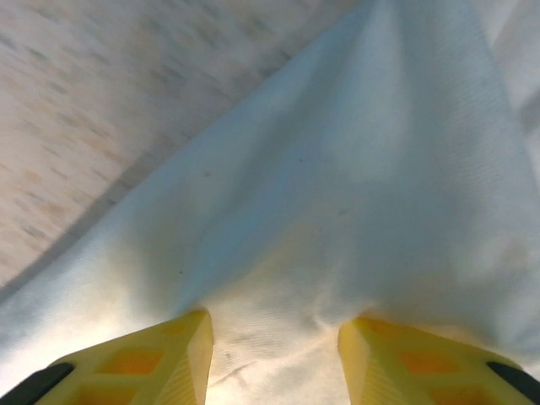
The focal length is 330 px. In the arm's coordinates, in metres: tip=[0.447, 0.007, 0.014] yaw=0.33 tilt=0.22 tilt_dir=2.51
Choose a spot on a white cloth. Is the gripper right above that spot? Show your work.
White cloth: at (369, 185)
Going straight down, the gripper lands at: (276, 324)
Gap right in the image ≈ 0.022 m
Gap up in the image ≈ 0.041 m
Image right, in the arm's axes = (cos(yaw), sin(yaw)) = (cos(0.33), sin(0.33)) = (0.946, 0.324)
Image up, in the arm's axes = (-sin(yaw), cos(yaw)) = (-0.324, 0.946)
Move = gap right * image right + gap up * image up = 0.022 * (0.946, 0.324) + 0.041 * (-0.324, 0.946) = (0.008, 0.046) m
Target = tip + move = (0.447, 0.007) + (0.008, 0.046) = (0.455, 0.053) m
Distance to move = sqrt(0.008^2 + 0.046^2) = 0.047 m
Lined up (within 0.02 m)? 0.047 >= 0.02, so no
